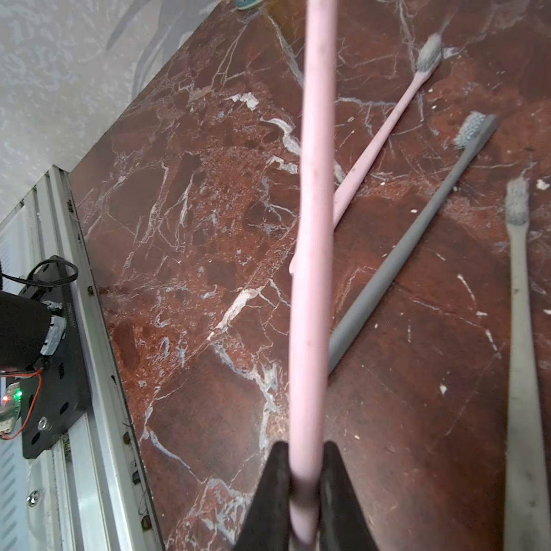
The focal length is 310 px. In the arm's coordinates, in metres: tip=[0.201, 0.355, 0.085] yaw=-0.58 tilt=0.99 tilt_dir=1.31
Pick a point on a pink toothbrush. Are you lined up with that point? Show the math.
Pink toothbrush: at (313, 238)
Spot straight below the gripper: (369, 449)
Offset right in the image ≈ 0.023 m (measured parallel to the ground, though from here the point appears left of the landing spot)
Offset up in the image ≈ 0.042 m
Image right, in the arm's axes = (cos(yaw), sin(yaw)) = (cos(-0.58), sin(-0.58)) = (0.836, -0.548)
Image up, in the arm's axes = (-sin(yaw), cos(yaw)) = (0.548, 0.836)
Move = offset right * image right + offset up * image up = 0.023 * (0.836, -0.548) + 0.042 * (0.548, 0.836) = (0.042, 0.023) m
Goal = tip + move = (0.201, 0.355) + (0.042, 0.023) = (0.243, 0.378) m
Distance to move = sqrt(0.042^2 + 0.023^2) = 0.048 m
Lined up (within 0.02 m)? 0.048 >= 0.02, so no
